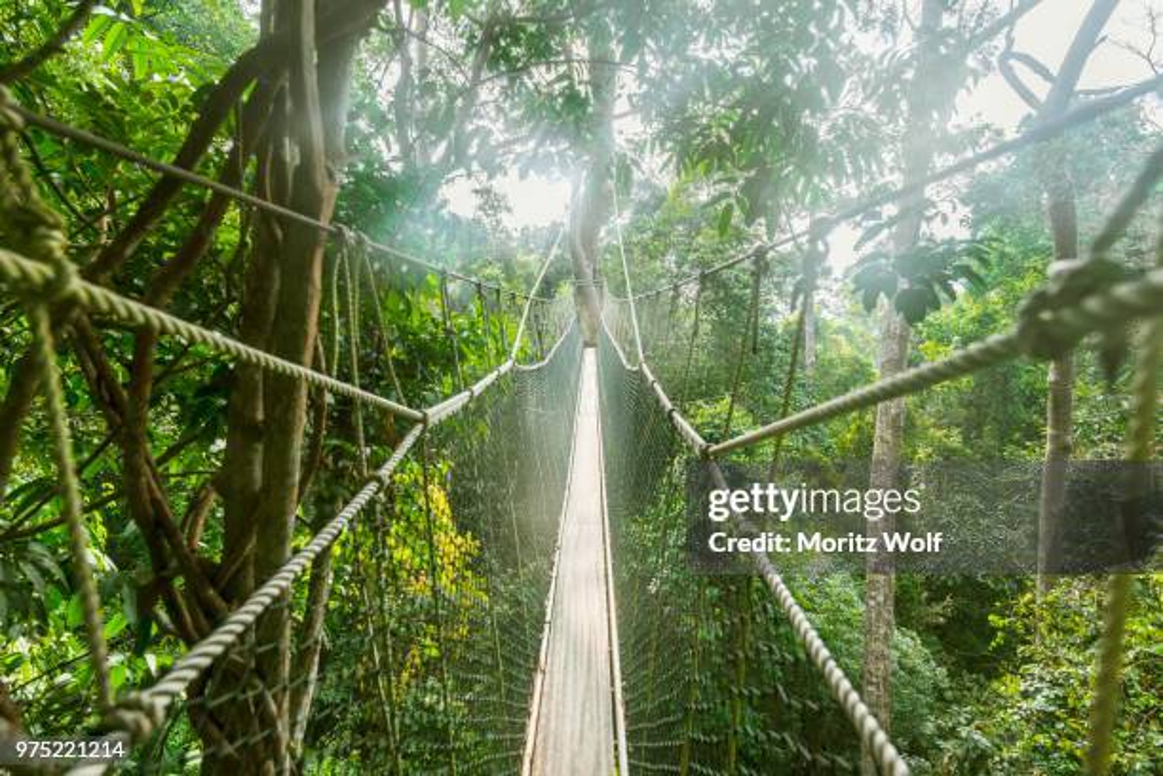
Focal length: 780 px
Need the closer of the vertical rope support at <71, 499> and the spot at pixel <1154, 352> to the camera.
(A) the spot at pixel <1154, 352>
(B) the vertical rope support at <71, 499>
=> A
